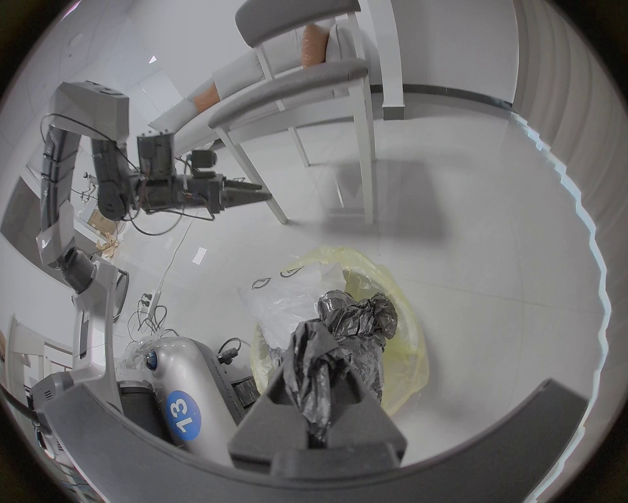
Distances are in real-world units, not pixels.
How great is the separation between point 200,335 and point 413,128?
4.832 ft

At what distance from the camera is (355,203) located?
0.61 m

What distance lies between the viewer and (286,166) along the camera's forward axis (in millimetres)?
889

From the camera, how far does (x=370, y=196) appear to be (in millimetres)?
442

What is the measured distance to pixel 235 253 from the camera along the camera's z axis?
68.1 cm

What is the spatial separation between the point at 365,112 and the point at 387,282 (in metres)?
0.31

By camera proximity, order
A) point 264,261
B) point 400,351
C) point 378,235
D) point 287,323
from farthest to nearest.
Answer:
point 264,261 → point 378,235 → point 400,351 → point 287,323

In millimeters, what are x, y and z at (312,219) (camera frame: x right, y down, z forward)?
(-7, -123, 639)

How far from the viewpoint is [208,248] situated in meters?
0.76

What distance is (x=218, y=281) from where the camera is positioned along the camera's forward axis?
25.03 inches

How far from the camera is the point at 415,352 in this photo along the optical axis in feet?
0.56

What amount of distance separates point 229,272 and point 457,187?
0.96m

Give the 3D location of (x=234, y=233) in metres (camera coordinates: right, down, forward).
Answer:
(-0.371, -0.088, 0.745)

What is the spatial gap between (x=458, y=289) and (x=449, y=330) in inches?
4.50

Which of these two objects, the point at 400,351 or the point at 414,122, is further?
the point at 414,122

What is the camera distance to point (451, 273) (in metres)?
0.39

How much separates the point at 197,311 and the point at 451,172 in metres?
1.21

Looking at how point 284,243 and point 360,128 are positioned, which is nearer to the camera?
point 360,128

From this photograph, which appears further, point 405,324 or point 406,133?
point 406,133

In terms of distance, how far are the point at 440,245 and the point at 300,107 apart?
517 millimetres

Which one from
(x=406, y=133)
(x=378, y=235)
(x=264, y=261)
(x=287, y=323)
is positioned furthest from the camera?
(x=406, y=133)

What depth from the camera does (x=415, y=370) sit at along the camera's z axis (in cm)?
16.1

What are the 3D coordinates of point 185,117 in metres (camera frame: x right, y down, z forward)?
(-1.658, -1.738, 1.496)
